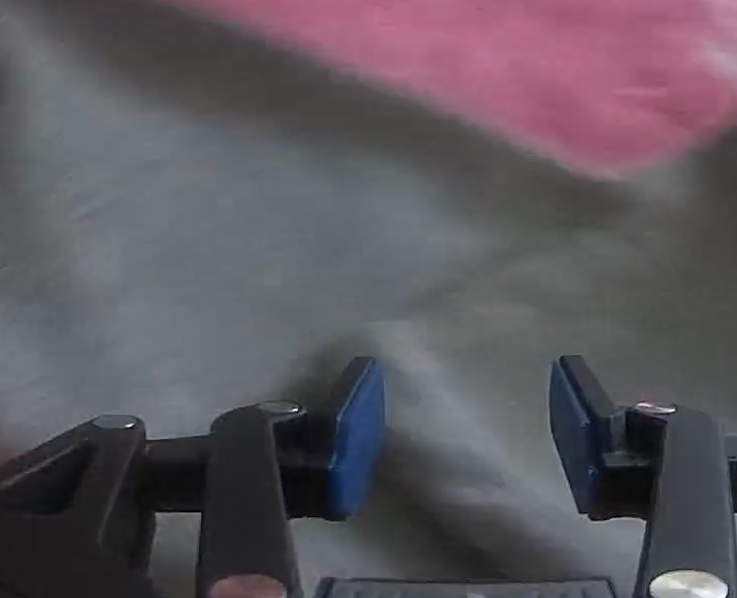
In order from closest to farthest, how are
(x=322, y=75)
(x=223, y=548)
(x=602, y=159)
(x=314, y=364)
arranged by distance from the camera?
(x=223, y=548)
(x=314, y=364)
(x=322, y=75)
(x=602, y=159)

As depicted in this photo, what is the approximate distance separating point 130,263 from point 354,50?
0.461 feet

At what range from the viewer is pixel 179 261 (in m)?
0.190

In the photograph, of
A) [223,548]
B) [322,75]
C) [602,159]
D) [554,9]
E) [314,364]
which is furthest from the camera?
[554,9]

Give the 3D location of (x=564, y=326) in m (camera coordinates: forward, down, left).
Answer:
(0.207, 0.008, -0.055)

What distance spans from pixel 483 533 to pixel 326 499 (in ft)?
0.225

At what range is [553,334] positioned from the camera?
203mm

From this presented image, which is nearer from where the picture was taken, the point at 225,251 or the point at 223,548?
the point at 223,548

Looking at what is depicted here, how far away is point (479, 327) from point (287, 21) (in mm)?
153

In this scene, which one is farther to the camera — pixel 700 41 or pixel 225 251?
pixel 700 41

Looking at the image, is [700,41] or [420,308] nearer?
[420,308]

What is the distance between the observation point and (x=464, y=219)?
0.730ft

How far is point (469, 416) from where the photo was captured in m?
0.169

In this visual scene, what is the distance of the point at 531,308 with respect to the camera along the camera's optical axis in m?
0.209

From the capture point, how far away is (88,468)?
81 millimetres

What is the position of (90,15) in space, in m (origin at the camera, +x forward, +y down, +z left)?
(0.216, -0.086, 0.091)

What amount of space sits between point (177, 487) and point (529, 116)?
9.42 inches

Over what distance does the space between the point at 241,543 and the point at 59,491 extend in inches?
1.06

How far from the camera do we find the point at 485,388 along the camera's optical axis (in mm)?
180

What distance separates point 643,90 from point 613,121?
0.123 ft

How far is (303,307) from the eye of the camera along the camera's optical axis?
19.4 cm

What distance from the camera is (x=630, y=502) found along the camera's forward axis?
3.66 inches

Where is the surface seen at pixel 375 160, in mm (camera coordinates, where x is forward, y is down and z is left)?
(223, -41, -2)
